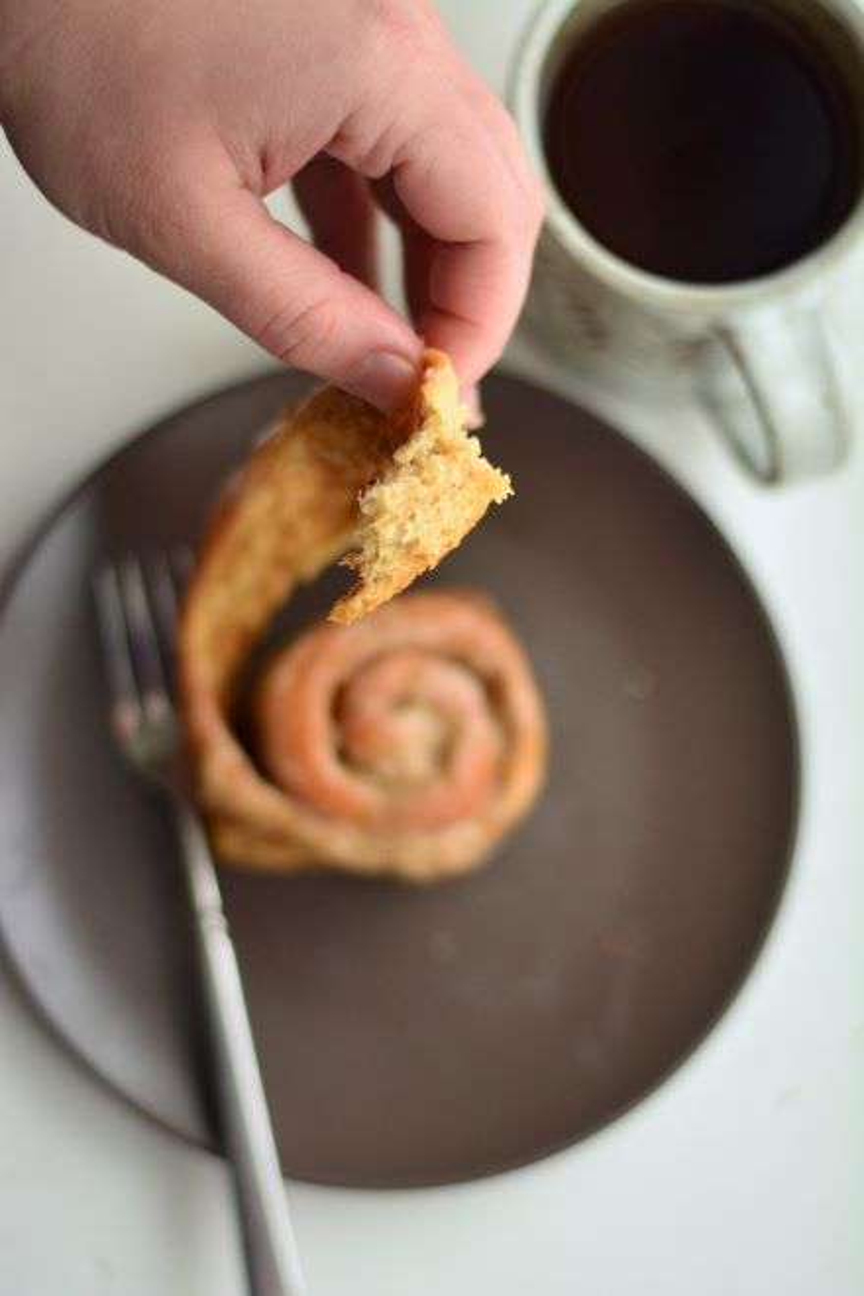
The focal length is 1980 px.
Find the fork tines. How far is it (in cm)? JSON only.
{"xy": [140, 633], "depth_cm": 49.8}
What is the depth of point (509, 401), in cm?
51.4
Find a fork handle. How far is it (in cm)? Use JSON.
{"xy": [238, 1080], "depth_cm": 46.9}
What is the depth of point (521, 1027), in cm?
50.3
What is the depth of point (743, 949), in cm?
50.7
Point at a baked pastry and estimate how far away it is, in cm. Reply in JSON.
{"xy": [360, 664], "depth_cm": 51.5}
